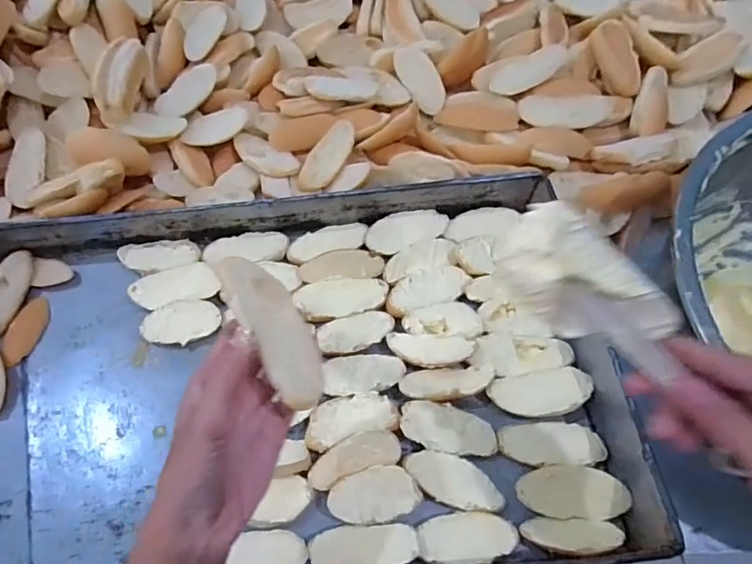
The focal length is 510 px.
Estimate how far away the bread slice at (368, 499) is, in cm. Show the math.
Endpoints: (331, 514), (413, 480)
Actual size ~ 7.7 cm
Size in the image = sqrt((413 - 331)**2 + (514 - 480)**2) = 89 px
Distance from the camera = focal length * actual size / size in the image = 510 * 7.7 / 89 = 44.1 cm
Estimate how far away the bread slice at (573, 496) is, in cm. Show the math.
Endpoints: (515, 490), (631, 493)
Actual size ~ 9.8 cm
Size in the image = sqrt((631 - 515)**2 + (493 - 490)**2) = 116 px
Distance from the camera = focal length * actual size / size in the image = 510 * 9.8 / 116 = 43.1 cm
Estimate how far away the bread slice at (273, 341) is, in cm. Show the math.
Endpoints: (233, 256), (313, 408)
Actual size ~ 10.4 cm
Size in the image = sqrt((313 - 233)**2 + (408 - 256)**2) = 172 px
Distance from the camera = focal length * actual size / size in the image = 510 * 10.4 / 172 = 30.8 cm
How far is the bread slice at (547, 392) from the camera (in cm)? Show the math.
Endpoints: (488, 396), (592, 381)
Actual size ~ 9.7 cm
Size in the image = sqrt((592 - 488)**2 + (396 - 381)**2) = 105 px
Distance from the camera = focal length * actual size / size in the image = 510 * 9.7 / 105 = 47.1 cm
